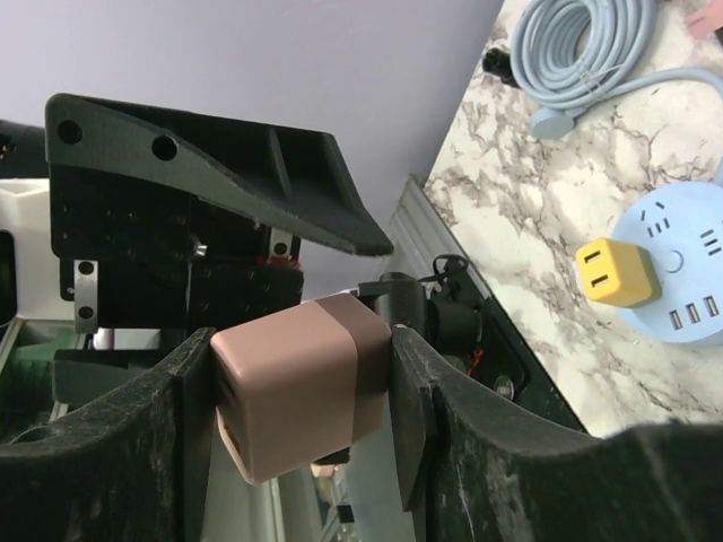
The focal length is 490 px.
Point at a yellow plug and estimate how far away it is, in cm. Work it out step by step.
Position in the image: (617, 271)
Edge pixels: (583, 284), (651, 261)
Span in pixels = √((651 - 583)² + (284 - 261)²) = 72 px
Actual span ≈ 5.0 cm
Distance = focal length × actual span / span in pixels = 490 × 5.0 / 72 = 34.0 cm
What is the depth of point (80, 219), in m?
0.182
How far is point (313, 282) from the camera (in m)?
0.856
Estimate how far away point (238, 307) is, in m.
0.214
